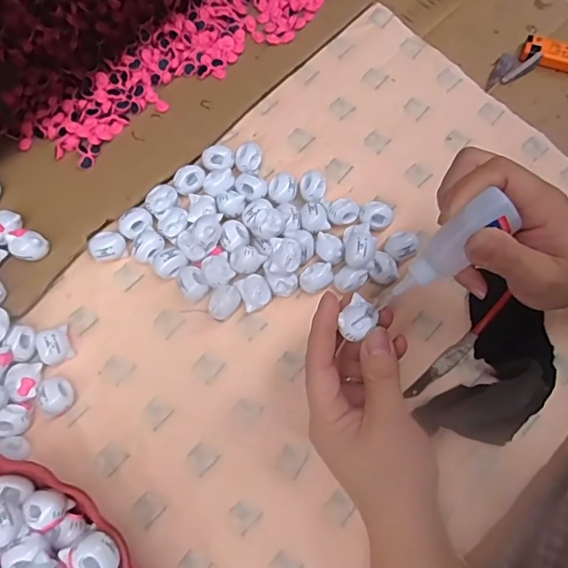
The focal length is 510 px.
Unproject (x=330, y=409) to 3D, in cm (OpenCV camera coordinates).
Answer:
(2.6, 7.0, 28.4)

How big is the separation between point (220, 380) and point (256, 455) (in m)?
0.06

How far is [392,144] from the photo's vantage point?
412 millimetres

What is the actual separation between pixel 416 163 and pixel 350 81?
0.09 m

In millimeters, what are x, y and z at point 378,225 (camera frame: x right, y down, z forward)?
(72, -44, 380)

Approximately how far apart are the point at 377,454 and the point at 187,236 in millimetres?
203

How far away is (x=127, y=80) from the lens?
0.41 meters

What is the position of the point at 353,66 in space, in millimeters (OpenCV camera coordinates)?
(60, -188, 435)

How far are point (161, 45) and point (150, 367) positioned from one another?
0.26 meters

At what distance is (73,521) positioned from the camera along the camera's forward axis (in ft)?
1.03

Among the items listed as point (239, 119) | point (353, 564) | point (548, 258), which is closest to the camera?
point (548, 258)

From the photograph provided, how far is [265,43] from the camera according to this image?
0.42 metres

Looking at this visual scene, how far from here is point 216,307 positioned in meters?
0.37

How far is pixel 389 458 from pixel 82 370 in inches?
8.81

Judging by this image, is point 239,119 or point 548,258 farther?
point 239,119

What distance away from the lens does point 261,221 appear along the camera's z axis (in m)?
0.36

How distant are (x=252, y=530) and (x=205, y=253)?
0.19 m

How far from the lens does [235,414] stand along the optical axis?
359mm

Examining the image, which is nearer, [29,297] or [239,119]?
[29,297]

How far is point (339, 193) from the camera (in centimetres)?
40.4

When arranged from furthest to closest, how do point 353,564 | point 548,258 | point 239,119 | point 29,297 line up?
point 239,119
point 29,297
point 353,564
point 548,258

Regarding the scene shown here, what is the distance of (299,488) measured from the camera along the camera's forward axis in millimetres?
346
